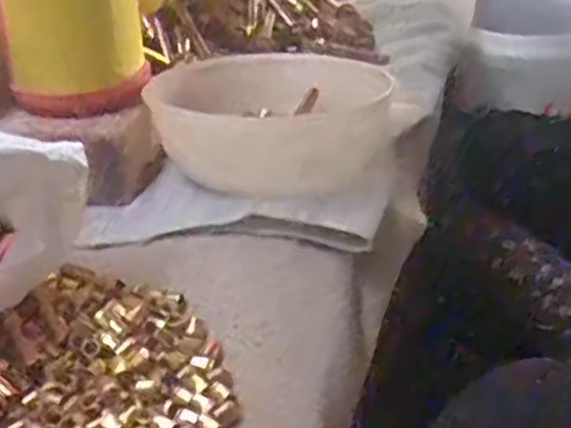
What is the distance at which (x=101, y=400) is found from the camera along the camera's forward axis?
0.36m

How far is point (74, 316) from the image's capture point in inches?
15.72

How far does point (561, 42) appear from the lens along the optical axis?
2.675 ft

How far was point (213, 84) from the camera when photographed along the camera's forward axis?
0.55 meters

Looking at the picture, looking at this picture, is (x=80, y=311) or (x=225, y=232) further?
(x=225, y=232)

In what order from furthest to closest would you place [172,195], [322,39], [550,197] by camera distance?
[550,197] → [322,39] → [172,195]

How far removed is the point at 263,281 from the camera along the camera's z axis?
42.4 cm

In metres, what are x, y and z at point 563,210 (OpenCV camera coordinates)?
(0.297, -0.003, 0.862)

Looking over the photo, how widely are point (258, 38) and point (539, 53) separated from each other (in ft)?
1.11

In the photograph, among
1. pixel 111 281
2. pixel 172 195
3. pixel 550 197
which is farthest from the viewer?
pixel 550 197

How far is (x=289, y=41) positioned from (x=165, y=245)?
281 millimetres

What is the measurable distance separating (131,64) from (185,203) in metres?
0.10

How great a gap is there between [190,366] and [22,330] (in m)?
0.09

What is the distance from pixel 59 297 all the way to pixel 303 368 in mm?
138

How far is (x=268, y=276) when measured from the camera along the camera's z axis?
42.7 cm

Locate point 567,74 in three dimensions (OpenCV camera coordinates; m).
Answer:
(0.299, -0.149, 0.859)

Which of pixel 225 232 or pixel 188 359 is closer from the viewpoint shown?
pixel 188 359

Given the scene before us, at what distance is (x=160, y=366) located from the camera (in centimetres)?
37.4

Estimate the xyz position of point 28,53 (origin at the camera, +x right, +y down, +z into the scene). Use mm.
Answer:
(-162, -101, 490)

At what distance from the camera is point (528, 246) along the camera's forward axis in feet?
2.83

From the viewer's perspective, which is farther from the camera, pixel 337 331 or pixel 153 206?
pixel 153 206

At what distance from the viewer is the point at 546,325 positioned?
0.87m

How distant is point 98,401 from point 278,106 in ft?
0.88
